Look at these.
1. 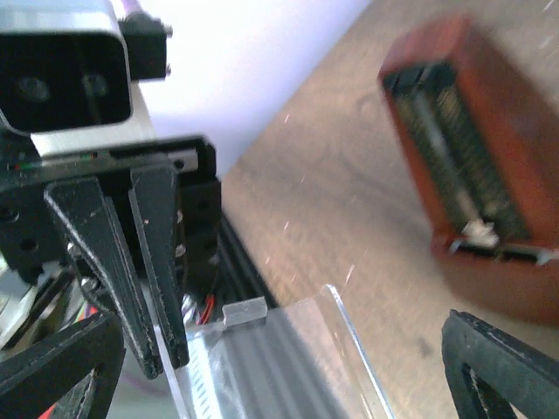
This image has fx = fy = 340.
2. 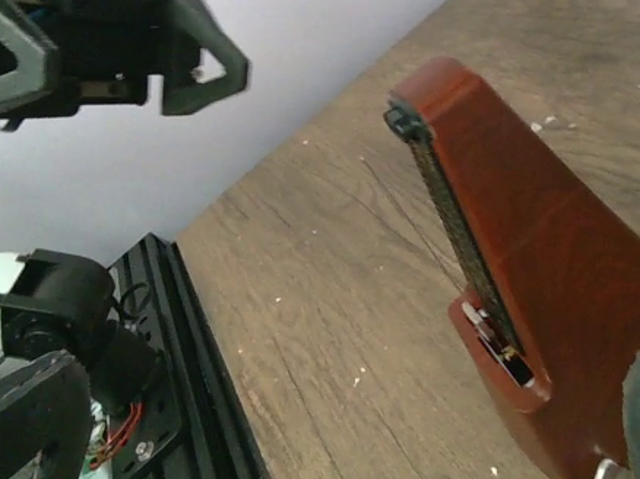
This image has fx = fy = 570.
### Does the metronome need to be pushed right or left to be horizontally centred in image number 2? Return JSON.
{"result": "left"}

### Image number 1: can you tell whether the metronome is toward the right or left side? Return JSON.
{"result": "right"}

